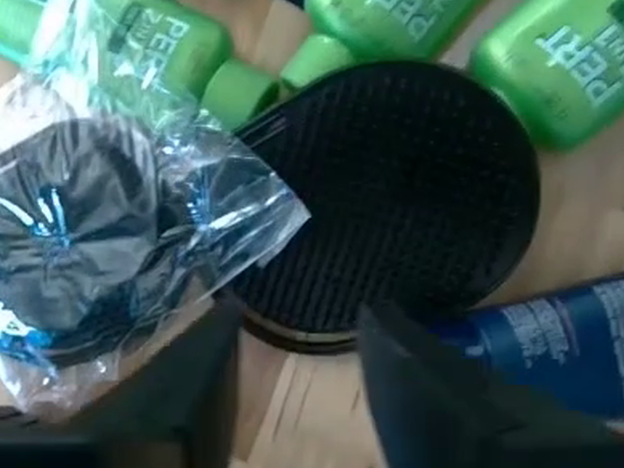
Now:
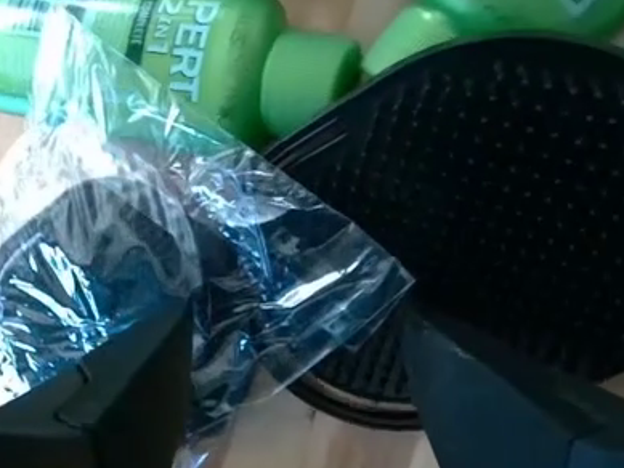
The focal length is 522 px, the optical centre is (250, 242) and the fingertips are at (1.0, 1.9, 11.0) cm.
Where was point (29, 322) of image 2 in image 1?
out of view
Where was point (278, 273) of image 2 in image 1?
[214, 202]
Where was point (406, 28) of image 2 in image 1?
[314, 48]
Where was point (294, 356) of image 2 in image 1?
[218, 269]
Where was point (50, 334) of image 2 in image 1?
[16, 242]
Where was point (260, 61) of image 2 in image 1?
[206, 79]
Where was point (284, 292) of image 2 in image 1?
[217, 217]
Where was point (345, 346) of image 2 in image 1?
[256, 264]
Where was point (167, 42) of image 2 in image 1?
[144, 42]
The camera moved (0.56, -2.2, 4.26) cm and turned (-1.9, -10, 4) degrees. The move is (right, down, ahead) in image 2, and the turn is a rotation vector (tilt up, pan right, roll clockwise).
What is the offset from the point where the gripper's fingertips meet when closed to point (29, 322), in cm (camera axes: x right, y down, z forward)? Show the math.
Same point in image 1: out of view, so can't triangulate
Depth ~ 12.2 cm
Right of the camera = (x - centre x) * depth / focal length = (29 - 250) * 12.2 / 522 = -5.2 cm
Down from the camera = (y - centre y) * depth / focal length = (322 - 242) * 12.2 / 522 = 1.9 cm
From the fingertips = (right, down, depth) - fingertips = (-5.2, 1.9, 12.2) - (1.0, 1.9, 11.0) = (-6.2, 0.0, 1.2) cm
Between the fingers? no
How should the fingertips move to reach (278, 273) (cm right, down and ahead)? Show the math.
Same point in image 1: (214, 202)
Lens distortion: small
Without the rotation = (214, 202) rotated by (1.9, 10, -4) degrees = (302, 184)
Shift in y = 184 - 273 = -89 px
Pixels from centre = 184 - 242 = -58 px
Depth = (focal length * move down - pixels from centre * move ahead) / shift = (522 * (-2.2) - (-58) * 4.26) / (-89) = (-1148.4 - (-247.08)) / (-89) = -901.32 / (-89) = 10.1 cm
Right of the camera = (x - centre x) * depth / focal length = (278 - 250) * 10.1 / 522 = 0.5 cm
Down from the camera = (y - centre y) * depth / focal length = (273 - 242) * 10.1 / 522 = 0.6 cm
From the fingertips = (right, down, depth) - fingertips = (0.5, 0.6, 10.1) - (1.0, 1.9, 11.0) = (-0.5, -1.3, -0.9) cm
Between the fingers? maybe
